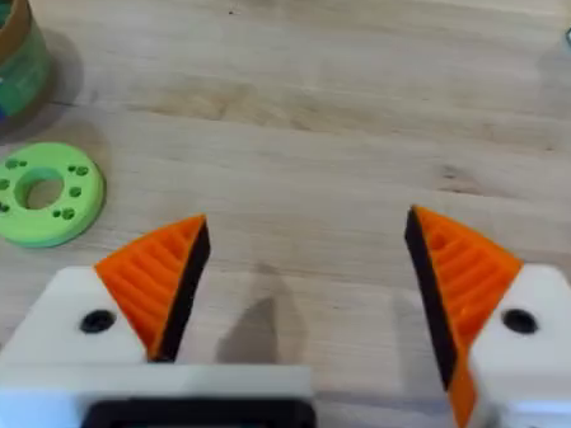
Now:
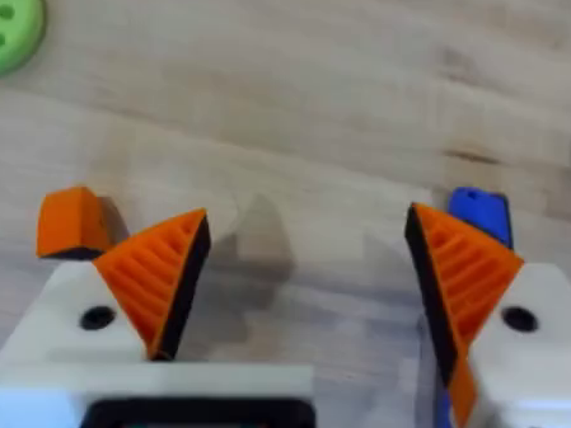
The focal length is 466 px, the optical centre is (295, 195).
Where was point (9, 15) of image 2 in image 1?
[77, 194]
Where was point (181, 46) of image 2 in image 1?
[213, 197]
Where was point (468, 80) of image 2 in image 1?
[471, 189]
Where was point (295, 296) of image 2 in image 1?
[336, 415]
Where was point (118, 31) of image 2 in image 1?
[162, 192]
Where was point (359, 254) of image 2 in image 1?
[393, 366]
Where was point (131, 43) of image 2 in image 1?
[173, 201]
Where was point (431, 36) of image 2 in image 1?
[429, 156]
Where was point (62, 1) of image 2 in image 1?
[118, 176]
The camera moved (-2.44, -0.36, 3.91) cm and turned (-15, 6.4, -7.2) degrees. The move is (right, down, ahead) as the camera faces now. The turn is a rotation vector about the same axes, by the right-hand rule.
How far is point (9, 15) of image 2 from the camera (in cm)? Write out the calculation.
Same point in image 1: (77, 194)
Lens distortion: small
With the camera's turn undone = (77, 194) rotated by (15, -6.4, 7.2) degrees = (8, 31)
Shift in y = 31 − 15 = 16 px
Pixels from centre = 31 − 195 = -164 px
Depth = (focal length × move down − pixels from centre × move ahead) ÷ shift = (466 × (-0.36) − (-164) × 3.91) ÷ 16 = (-167.76 − (-641.24)) ÷ 16 = 473.48 ÷ 16 = 29.6 cm
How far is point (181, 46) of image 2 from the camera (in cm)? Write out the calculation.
Same point in image 1: (213, 197)
Lens distortion: small
With the camera's turn undone = (213, 197) rotated by (15, -6.4, 7.2) degrees = (162, 56)
Shift in x = 162 − 181 = -19 px
Pixels from centre = 162 − 295 = -133 px
Depth = (focal length × move right − pixels from centre × move ahead) ÷ shift = (466 × (-2.44) − (-133) × 3.91) ÷ (-19) = (-1137.04 − (-520.03)) ÷ (-19) = -617.01 ÷ (-19) = 32.5 cm
